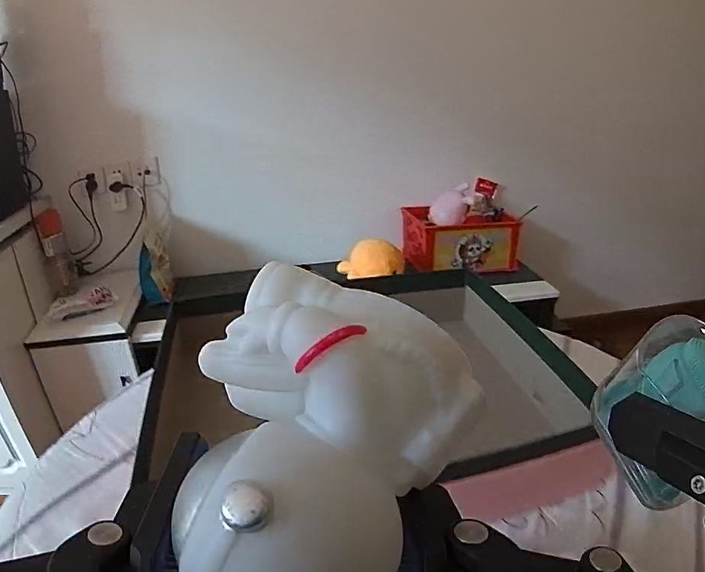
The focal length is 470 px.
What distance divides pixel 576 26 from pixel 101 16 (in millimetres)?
1556

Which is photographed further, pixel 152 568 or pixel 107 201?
pixel 107 201

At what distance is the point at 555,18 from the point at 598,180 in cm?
62.3

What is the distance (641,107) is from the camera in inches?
59.63

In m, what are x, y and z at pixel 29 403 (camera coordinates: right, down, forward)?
(-0.809, 0.290, 0.942)

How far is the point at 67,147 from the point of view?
115.1 cm

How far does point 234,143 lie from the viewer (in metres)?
1.274

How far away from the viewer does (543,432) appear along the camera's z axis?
0.299m

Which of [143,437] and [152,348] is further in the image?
[152,348]

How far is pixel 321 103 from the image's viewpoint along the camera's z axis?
128.9cm

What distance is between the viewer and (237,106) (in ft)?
4.056

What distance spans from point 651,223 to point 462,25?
1170mm

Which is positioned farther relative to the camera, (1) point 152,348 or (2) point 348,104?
(2) point 348,104

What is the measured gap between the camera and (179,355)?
1.167 ft

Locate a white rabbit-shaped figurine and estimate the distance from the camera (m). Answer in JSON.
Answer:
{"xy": [338, 371], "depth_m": 0.082}

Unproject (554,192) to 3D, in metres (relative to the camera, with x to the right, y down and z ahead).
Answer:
(0.743, -0.346, 1.564)

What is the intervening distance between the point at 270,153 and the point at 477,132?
66.6cm

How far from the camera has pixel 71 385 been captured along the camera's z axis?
3.405 ft
